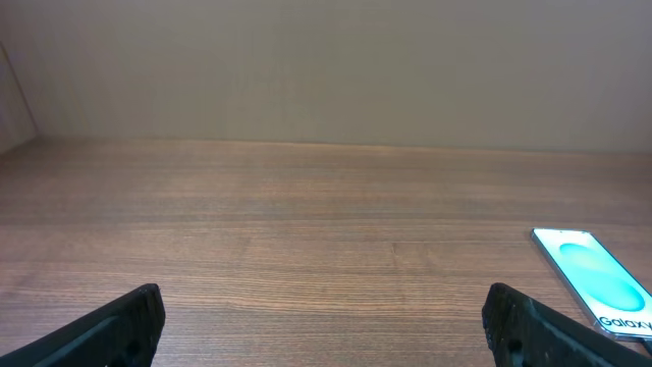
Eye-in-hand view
I need to know whether the phone is less than 500 mm from the hand's fingertips.

Yes.

